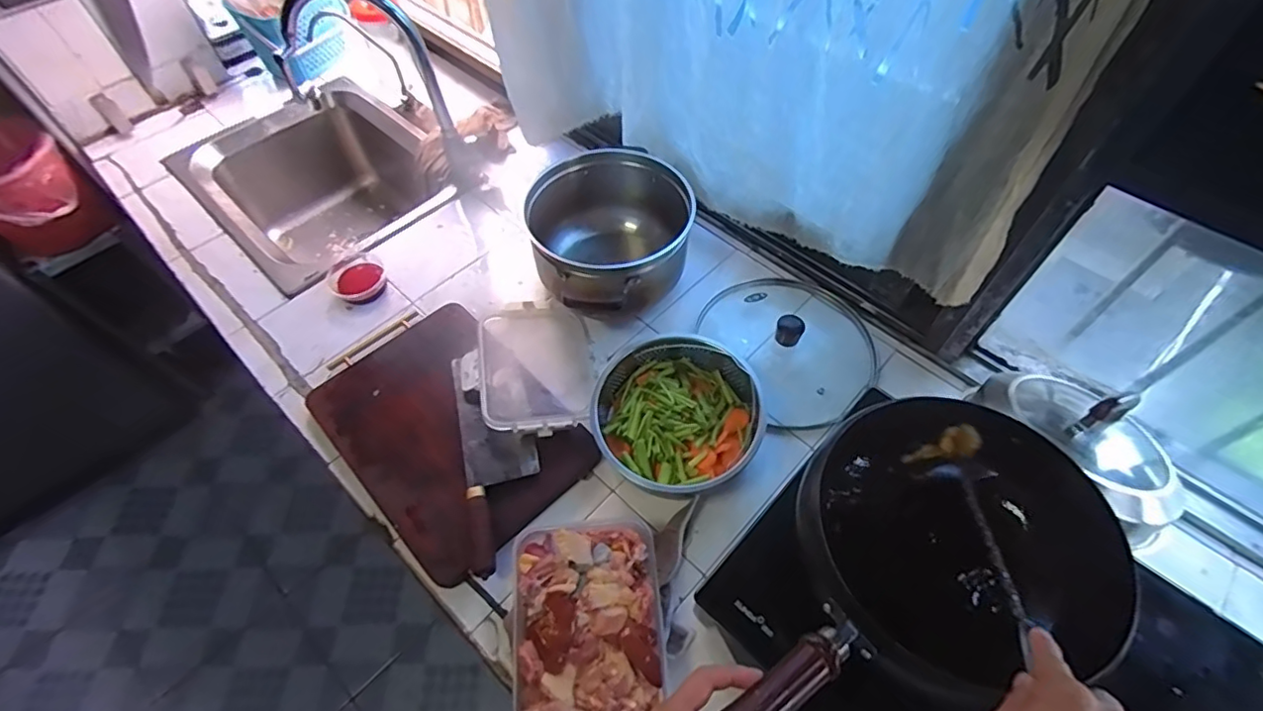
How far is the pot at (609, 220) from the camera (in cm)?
85.8
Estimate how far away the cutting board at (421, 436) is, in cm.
75.6
